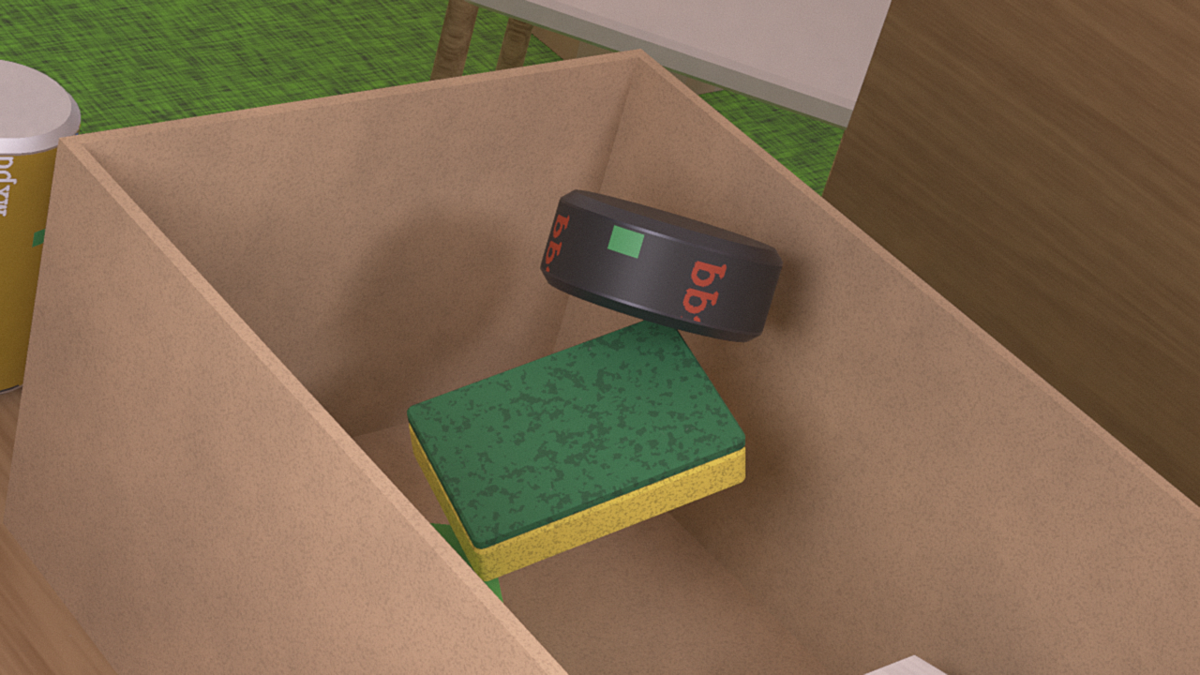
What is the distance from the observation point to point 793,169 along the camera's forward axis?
9.918 feet

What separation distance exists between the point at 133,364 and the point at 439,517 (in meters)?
0.198

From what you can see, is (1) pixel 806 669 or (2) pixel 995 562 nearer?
(2) pixel 995 562

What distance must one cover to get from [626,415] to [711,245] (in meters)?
0.069

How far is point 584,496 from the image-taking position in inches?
33.63

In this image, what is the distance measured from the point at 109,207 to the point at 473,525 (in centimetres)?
16.4

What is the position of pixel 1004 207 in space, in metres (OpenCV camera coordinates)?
(0.228, -0.073, 1.390)

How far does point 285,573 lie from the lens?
768mm

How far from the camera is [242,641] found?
0.798 metres

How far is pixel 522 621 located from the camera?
0.944m

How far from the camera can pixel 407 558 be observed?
28.06 inches

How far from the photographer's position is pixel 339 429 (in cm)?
73.6

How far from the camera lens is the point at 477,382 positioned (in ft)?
2.922

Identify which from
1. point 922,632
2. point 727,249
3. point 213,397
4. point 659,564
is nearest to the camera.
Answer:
point 213,397

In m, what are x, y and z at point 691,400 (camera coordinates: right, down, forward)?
(0.033, 0.023, 0.881)

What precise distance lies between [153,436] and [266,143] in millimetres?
125
